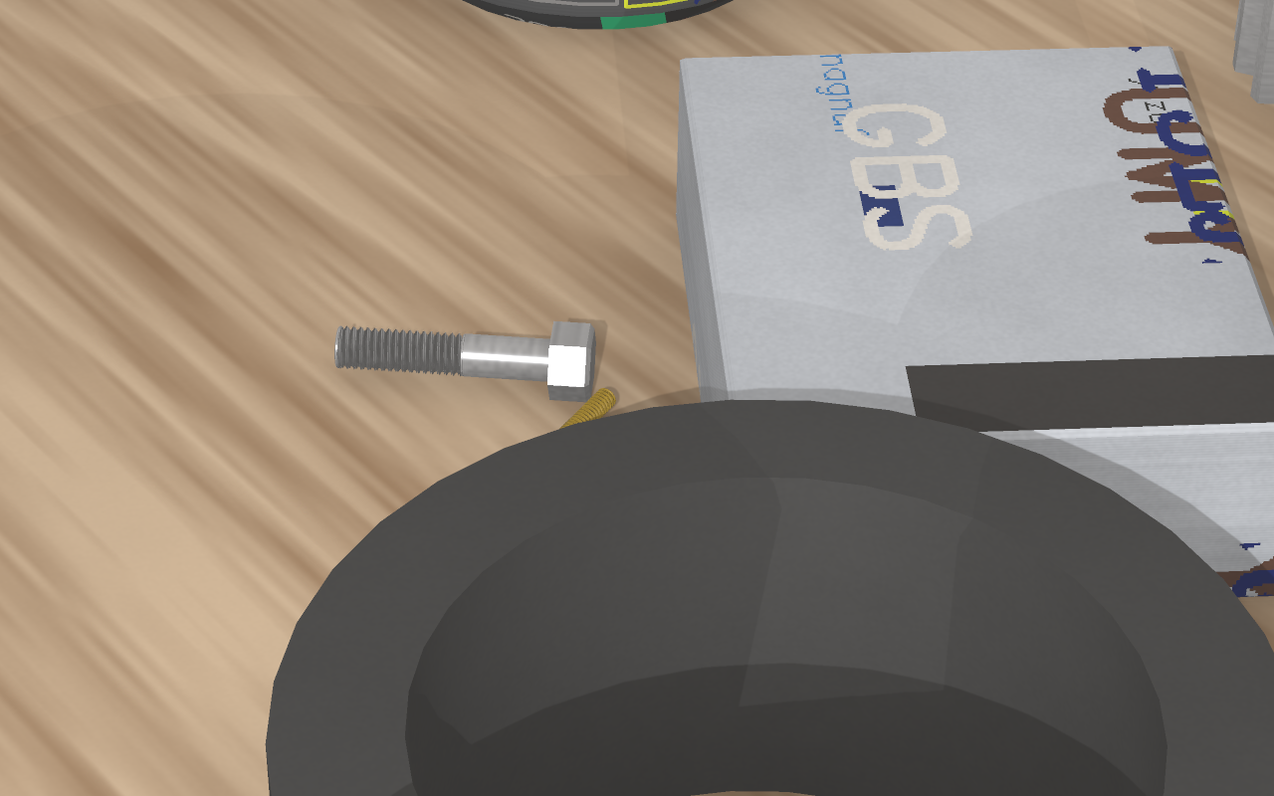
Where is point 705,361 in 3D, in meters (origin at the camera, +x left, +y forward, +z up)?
(-0.009, 0.437, 0.005)

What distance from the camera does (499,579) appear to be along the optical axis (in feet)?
1.148

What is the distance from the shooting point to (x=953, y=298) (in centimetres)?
41.9

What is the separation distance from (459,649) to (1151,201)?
0.135 m

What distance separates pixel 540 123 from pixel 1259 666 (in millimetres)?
195

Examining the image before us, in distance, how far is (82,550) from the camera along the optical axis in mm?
422

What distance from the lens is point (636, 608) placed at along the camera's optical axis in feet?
1.205

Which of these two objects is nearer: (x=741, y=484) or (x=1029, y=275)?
(x=741, y=484)

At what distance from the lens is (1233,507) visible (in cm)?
40.7

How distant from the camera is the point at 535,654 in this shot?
362 millimetres

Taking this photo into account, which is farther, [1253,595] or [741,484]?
[1253,595]

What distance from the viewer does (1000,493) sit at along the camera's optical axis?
35.8cm

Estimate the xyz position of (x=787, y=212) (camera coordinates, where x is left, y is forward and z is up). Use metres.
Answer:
(-0.020, 0.434, 0.024)

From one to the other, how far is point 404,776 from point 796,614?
0.214 ft

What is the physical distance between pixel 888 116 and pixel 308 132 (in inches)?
3.78

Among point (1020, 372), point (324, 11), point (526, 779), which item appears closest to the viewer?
point (526, 779)

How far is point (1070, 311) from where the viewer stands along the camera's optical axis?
41.7cm
